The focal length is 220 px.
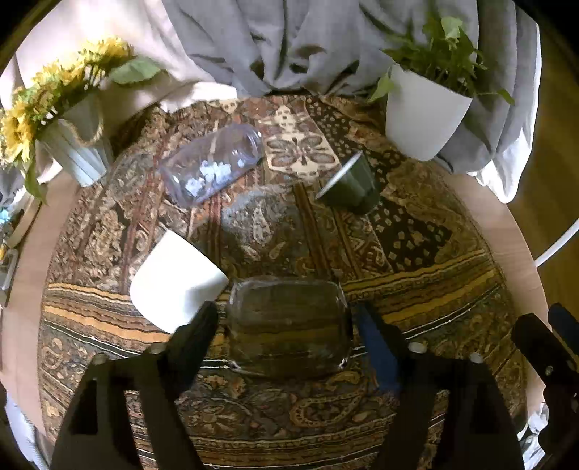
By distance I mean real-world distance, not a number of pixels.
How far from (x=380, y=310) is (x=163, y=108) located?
534 millimetres

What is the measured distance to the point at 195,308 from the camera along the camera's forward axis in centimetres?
15.3

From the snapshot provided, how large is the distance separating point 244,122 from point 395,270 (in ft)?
1.166

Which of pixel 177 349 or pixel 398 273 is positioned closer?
pixel 177 349

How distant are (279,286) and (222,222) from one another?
0.158 metres

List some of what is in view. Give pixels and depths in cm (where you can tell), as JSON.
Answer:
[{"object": "sunflowers", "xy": [47, 90]}, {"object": "glass cup", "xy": [289, 325]}, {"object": "cloth", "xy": [416, 260], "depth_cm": 21.8}]

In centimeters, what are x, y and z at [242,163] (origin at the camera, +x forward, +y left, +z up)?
(24.3, 5.2, 9.5)

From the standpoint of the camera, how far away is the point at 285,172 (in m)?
0.285

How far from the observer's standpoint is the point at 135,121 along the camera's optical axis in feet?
1.117

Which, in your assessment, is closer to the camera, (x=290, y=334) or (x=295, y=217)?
(x=290, y=334)

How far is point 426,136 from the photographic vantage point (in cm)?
27.0

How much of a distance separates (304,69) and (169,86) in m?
0.268

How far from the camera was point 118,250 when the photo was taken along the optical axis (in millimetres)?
219

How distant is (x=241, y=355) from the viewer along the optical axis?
0.307ft

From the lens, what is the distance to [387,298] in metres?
0.196

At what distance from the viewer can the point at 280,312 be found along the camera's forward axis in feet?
0.329

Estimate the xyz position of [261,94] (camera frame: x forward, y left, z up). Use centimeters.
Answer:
(37.0, 5.1, 30.1)

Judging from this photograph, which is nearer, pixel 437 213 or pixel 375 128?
pixel 437 213
